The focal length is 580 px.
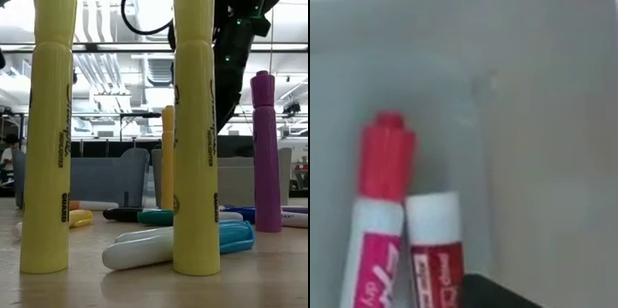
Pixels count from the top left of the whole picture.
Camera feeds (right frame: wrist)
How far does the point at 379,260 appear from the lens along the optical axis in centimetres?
18.1

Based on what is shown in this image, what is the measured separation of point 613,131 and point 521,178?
0.175ft

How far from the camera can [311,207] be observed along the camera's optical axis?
19.3 centimetres

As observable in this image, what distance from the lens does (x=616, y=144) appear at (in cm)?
14.2

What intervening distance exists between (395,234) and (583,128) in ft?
0.220

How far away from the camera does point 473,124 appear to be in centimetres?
21.0

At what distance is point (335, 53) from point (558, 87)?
0.249 feet

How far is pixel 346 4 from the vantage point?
0.527ft

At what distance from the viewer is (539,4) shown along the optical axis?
0.157 meters

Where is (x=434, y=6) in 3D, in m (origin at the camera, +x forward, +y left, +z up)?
(0.169, 0.009, 0.041)

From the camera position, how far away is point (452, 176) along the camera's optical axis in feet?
0.681

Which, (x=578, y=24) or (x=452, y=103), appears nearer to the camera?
(x=578, y=24)

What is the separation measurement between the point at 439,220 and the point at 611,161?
6.3 cm

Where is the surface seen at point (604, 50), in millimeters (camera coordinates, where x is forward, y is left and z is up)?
(143, -30, 23)

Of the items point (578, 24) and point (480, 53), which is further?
point (480, 53)

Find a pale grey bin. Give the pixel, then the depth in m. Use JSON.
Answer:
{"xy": [570, 124], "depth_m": 0.161}

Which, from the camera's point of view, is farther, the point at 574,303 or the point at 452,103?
the point at 452,103

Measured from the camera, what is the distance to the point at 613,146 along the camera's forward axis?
0.467 ft
